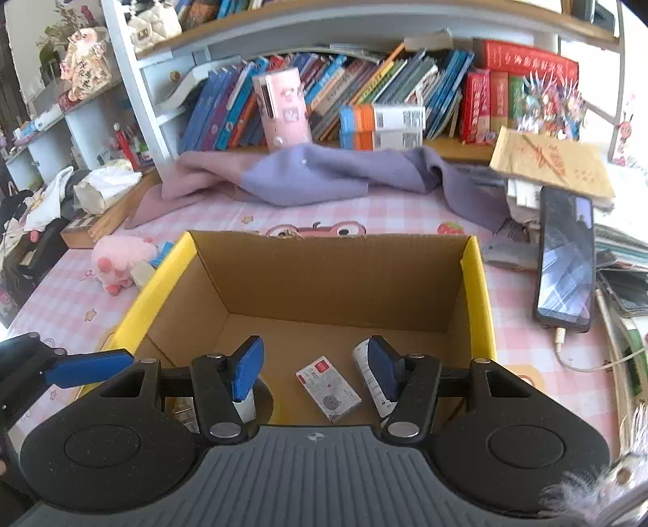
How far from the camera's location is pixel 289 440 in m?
0.05

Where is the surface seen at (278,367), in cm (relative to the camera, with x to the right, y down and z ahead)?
(-3.4, 9.4, 27.9)

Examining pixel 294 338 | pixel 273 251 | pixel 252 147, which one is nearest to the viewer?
pixel 273 251

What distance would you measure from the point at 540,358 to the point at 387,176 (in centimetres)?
33.3

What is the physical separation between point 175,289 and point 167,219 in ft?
1.16

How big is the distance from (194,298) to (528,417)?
0.889ft

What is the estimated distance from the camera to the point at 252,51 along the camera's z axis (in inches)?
23.78

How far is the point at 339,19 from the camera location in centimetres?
48.9

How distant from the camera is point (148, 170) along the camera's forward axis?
64.3cm

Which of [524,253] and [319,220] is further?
[319,220]

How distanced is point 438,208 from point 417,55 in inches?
11.27

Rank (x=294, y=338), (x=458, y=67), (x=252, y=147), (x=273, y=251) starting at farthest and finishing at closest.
(x=252, y=147) > (x=458, y=67) > (x=294, y=338) > (x=273, y=251)

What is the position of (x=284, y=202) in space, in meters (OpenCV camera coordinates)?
(-0.047, -0.107, 0.469)

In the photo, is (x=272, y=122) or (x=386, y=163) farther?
(x=272, y=122)

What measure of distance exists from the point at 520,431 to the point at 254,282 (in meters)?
0.25

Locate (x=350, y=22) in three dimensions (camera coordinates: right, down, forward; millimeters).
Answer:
(79, -537, 489)

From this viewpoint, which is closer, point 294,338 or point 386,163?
point 294,338

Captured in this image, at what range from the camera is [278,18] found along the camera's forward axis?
42.8cm

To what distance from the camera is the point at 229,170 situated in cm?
47.7

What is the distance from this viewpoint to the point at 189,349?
10.29 inches

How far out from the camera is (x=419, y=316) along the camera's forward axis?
0.26 m

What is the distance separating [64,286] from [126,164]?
28.7 centimetres

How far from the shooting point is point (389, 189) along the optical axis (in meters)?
0.47
